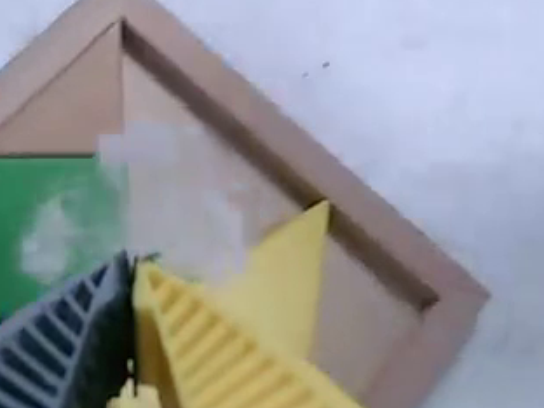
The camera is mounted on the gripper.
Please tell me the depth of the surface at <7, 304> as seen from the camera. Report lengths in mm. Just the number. 157
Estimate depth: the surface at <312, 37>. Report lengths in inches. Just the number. 7.1
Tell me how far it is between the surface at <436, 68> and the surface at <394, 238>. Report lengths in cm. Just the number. 4.1
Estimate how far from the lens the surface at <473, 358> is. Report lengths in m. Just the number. 0.187
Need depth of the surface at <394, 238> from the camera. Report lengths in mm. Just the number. 184
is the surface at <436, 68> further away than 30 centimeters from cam no
